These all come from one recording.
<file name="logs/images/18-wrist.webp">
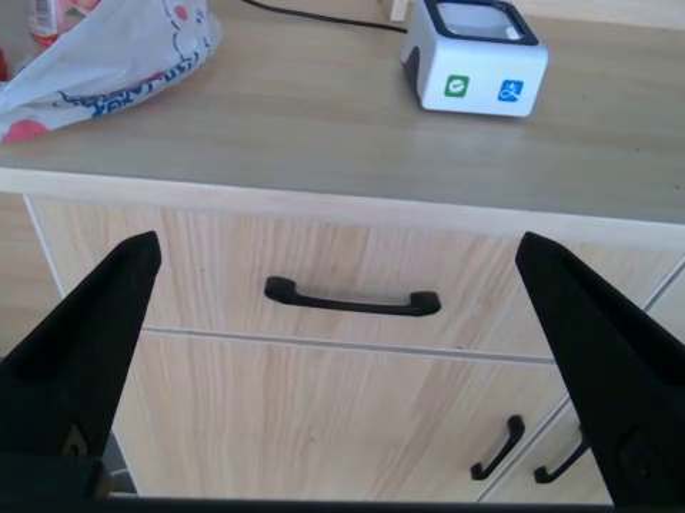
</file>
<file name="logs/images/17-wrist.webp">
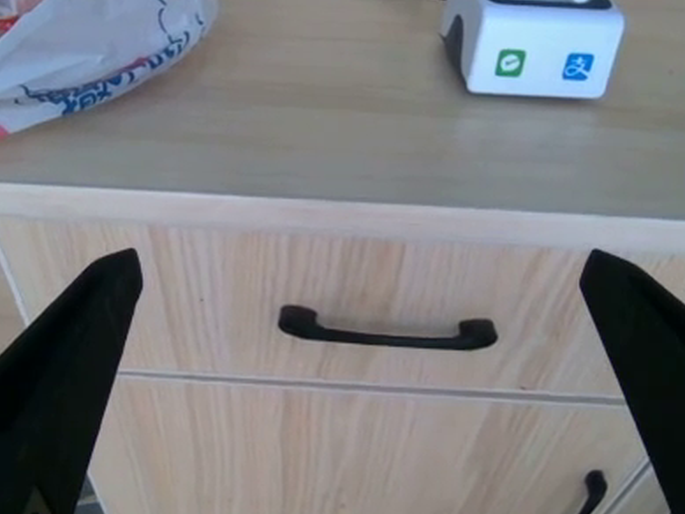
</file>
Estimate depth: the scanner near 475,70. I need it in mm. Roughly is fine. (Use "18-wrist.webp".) 385
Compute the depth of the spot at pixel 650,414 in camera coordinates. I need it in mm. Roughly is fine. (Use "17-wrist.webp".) 106
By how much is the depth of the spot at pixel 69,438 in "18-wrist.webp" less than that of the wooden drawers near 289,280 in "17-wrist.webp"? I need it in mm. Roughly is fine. 255
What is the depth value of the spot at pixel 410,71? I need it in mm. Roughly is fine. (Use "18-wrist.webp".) 435
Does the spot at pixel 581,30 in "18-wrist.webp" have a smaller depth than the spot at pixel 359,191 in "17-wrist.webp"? Nope.
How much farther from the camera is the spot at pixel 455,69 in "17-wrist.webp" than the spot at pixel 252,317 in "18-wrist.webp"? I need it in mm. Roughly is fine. 66
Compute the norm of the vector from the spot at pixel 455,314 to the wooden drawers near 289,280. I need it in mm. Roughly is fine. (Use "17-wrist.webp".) 101
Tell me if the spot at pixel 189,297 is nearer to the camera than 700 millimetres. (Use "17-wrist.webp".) Yep.
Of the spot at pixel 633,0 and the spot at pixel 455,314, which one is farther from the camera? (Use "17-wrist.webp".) spot at pixel 633,0
